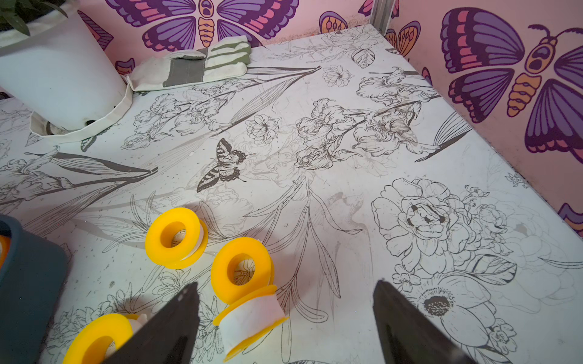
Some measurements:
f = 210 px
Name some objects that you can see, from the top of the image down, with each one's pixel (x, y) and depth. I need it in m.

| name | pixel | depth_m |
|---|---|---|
| white flower pot | [60, 72] | 0.290 |
| yellow tape spool | [158, 248] | 0.213 |
| yellow tape spool | [224, 264] | 0.201 |
| yellow tape spool | [271, 289] | 0.168 |
| yellow tape spool | [90, 346] | 0.177 |

